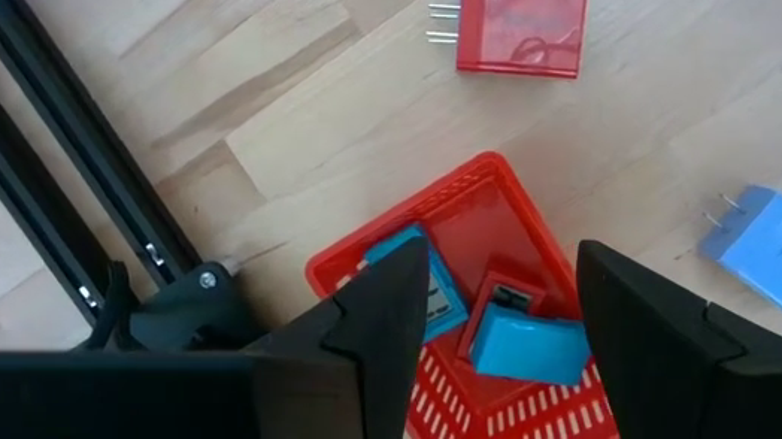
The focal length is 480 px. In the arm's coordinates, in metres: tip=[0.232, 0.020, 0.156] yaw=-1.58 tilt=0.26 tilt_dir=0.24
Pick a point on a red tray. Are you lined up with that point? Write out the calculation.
Red tray: at (341, 268)
Spot straight below the gripper: (494, 181)
Gap right in the picture: about -0.081 m
Gap up in the picture: about -0.044 m
Picture right, in the arm's axes = (cos(yaw), sin(yaw)) = (cos(-1.58), sin(-1.58)) = (-0.009, -1.000)
Picture up, in the arm's axes = (-sin(yaw), cos(yaw)) = (1.000, -0.009)
Move = gap right * picture right + gap up * picture up = -0.081 * (-0.009, -1.000) + (-0.044) * (1.000, -0.009) = (-0.043, 0.081) m
Target = tip + move = (0.232, 0.020) + (-0.043, 0.081) = (0.189, 0.101) m
Distance to move = sqrt((-0.043)^2 + 0.081^2) = 0.092 m
Lined up (within 0.02 m)? 0.092 >= 0.02, so no
